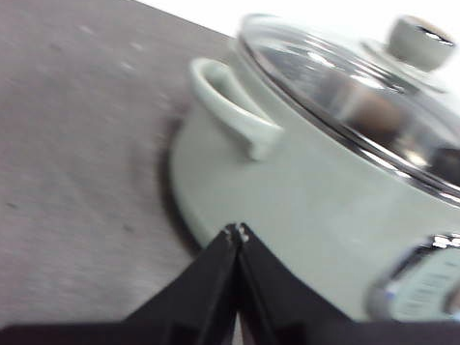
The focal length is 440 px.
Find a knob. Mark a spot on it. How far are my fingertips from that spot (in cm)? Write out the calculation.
Where the fingertips would meet: pixel (235, 238), depth ≈ 13.3 cm
Knob: pixel (416, 43), depth ≈ 28.8 cm
Forward = object depth - fingertip depth = 28.8 - 13.3 = 15.5 cm
Right of the fingertips ≈ 11.8 cm
Down from the fingertips ≈ -9.6 cm
Total distance = √(forward² + right² + down²) = √(15.5² + 11.8² + (-9.6)²) = 21.7 cm
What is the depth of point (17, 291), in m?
0.23
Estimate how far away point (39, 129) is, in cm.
34.5
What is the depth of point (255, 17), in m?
0.33
